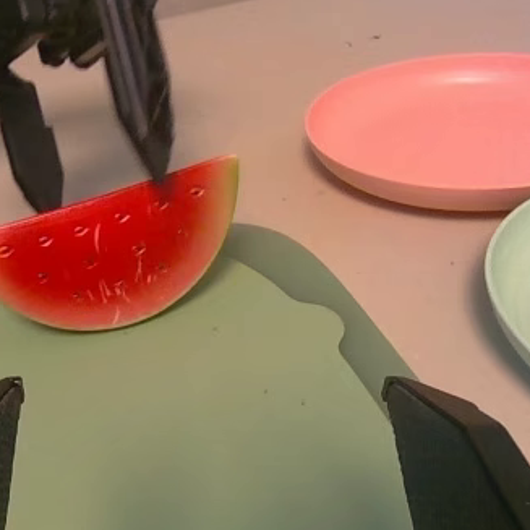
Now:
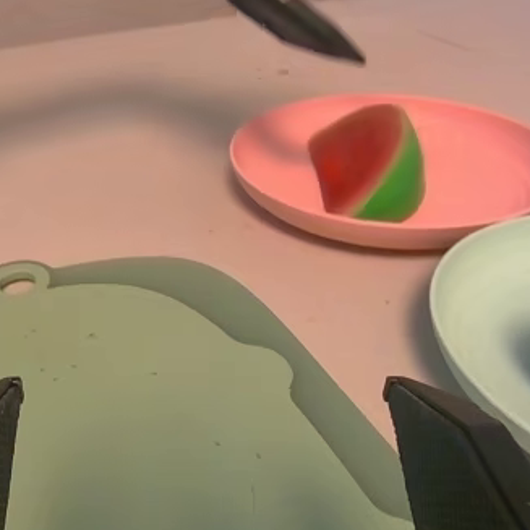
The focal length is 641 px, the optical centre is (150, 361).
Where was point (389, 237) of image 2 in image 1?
[460, 199]
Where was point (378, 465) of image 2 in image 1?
hidden
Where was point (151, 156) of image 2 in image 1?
[233, 130]
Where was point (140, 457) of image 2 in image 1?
[195, 401]
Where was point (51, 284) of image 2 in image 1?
hidden
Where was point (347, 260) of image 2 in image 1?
[415, 223]
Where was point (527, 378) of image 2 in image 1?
out of view
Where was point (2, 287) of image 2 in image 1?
hidden
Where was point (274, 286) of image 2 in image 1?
[339, 249]
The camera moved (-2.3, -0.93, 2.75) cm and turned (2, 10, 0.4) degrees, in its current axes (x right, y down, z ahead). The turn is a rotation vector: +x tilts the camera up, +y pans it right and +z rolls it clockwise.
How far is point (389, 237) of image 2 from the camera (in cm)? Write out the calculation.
Same point in image 1: (460, 199)
Lens distortion: small
Corrected for the turn = (460, 199) rotated by (-2, -10, -0.4) degrees = (329, 231)
Parallax in x = 329 − 389 = -60 px
Pixels from centre = 329 − 150 = 179 px
Depth = (focal length × move right − pixels from centre × move ahead) ÷ parallax = (641 × (-2.3) − 179 × 2.75) ÷ (-60) = (-1474.3 − 492.25) ÷ (-60) = -1966.55 ÷ (-60) = 32.8 cm
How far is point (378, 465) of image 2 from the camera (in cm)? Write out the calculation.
Same point in image 1: hidden, so can't triangulate
Depth ≈ 21.8 cm
